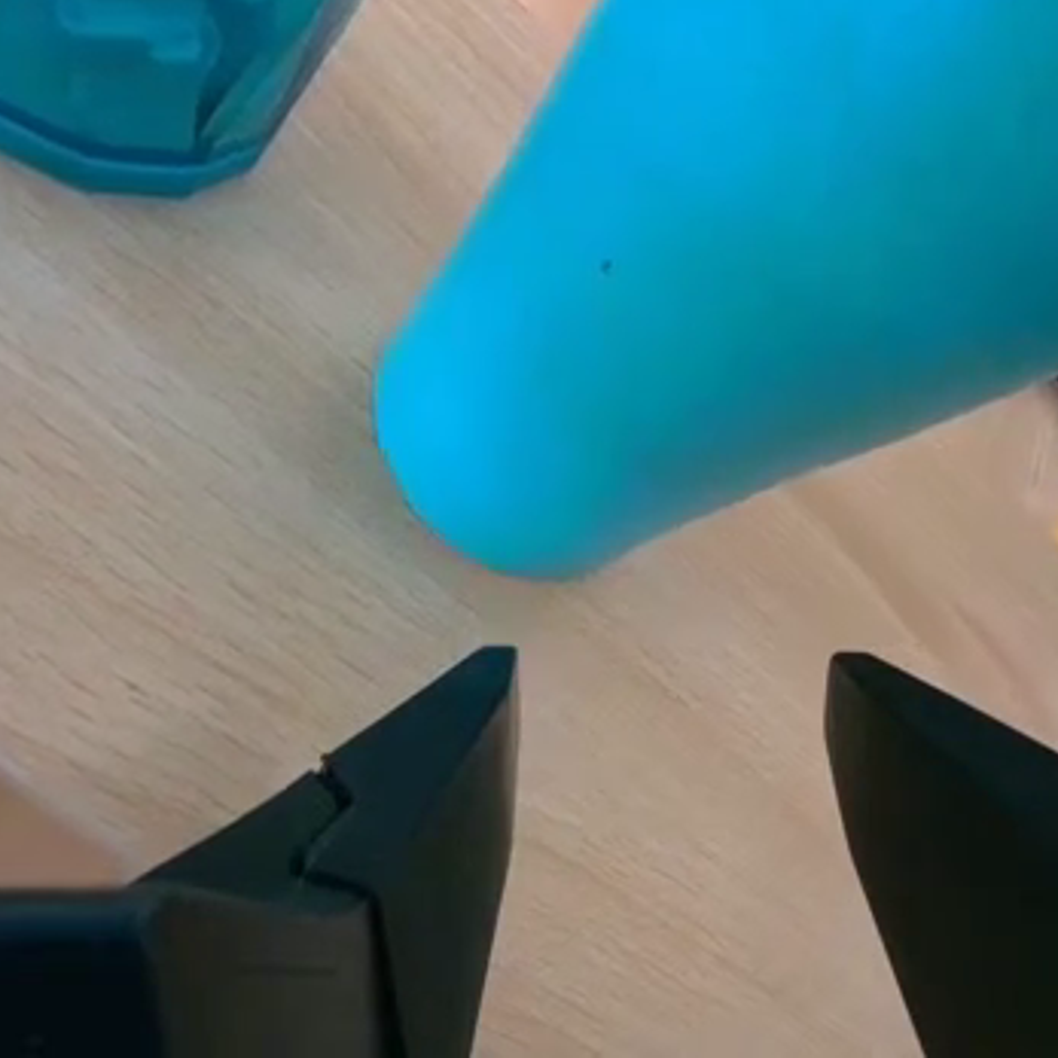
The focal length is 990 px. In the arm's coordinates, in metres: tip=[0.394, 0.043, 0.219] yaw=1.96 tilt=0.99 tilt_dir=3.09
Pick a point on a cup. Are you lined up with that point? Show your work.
Cup: pixel (885, 236)
Spot straight below the gripper: (424, 807)
Error right in the picture ≈ -0.005 m, after correcting for the viewing angle (in raw pixels, the point is right of the landing spot)
Error up in the picture ≈ 0.031 m
Picture right, in the arm's axes = (cos(yaw), sin(yaw)) = (cos(1.96), sin(1.96)) = (-0.379, 0.925)
Picture up, in the arm's axes = (-sin(yaw), cos(yaw)) = (-0.925, -0.379)
Move = error right · picture right + error up · picture up = -0.005 · (-0.379, 0.925) + 0.031 · (-0.925, -0.379) = (-0.027, -0.016) m
Target = tip + move = (0.394, 0.043) + (-0.027, -0.016) = (0.367, 0.027) m
Distance to move = √((-0.027)² + (-0.016)²) = 0.031 m
Lined up (within 0.02 m)? 0.031 ≥ 0.02, so no
